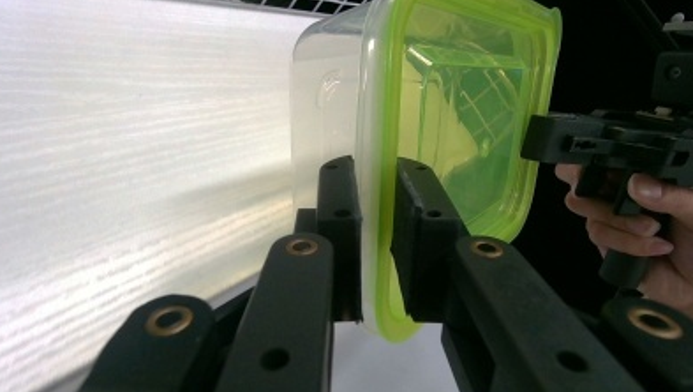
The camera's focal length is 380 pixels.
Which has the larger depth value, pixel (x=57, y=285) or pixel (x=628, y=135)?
pixel (x=57, y=285)
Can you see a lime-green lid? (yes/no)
yes
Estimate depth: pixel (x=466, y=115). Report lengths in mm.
199
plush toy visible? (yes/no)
no
